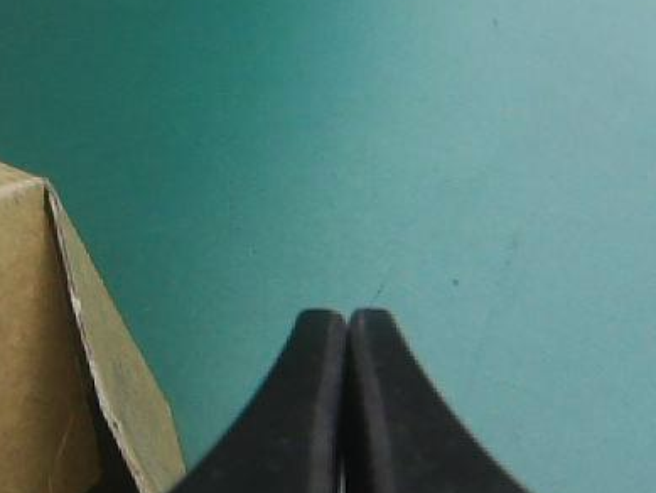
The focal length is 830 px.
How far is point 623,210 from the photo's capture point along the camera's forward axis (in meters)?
0.430

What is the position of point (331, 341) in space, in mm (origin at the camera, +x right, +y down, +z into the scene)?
(0, 12, 107)

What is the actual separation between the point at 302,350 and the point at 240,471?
0.027 m

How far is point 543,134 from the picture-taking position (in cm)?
45.2

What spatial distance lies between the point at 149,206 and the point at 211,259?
1.84 inches

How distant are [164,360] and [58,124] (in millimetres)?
155

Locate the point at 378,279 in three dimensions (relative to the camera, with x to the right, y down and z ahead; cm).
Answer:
(2.5, 1.6, 41.6)

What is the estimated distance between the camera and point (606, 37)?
0.482m

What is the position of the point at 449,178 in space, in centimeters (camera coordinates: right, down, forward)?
(6.5, -3.6, 44.1)

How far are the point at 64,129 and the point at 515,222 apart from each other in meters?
0.251

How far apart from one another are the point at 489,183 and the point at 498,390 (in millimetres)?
110

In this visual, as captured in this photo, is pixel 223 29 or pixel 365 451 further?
pixel 223 29

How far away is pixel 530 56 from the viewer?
0.477 meters

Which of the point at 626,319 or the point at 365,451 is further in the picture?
the point at 626,319

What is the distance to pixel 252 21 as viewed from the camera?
0.495m

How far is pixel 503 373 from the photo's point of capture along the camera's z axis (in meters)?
0.393

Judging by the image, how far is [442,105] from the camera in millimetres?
463

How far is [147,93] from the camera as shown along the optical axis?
47.2 centimetres

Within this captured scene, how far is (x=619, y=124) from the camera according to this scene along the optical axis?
1.489 ft

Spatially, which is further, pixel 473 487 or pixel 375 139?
pixel 375 139

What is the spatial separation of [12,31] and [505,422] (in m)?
0.358
